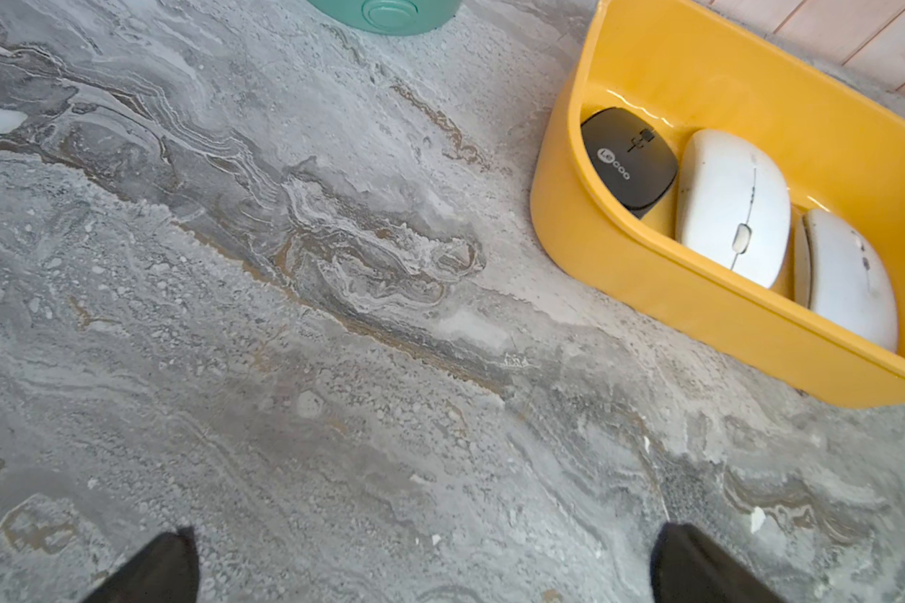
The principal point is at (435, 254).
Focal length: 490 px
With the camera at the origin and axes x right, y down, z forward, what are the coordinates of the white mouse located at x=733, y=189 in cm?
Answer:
[16.5, -4.0, 25.9]
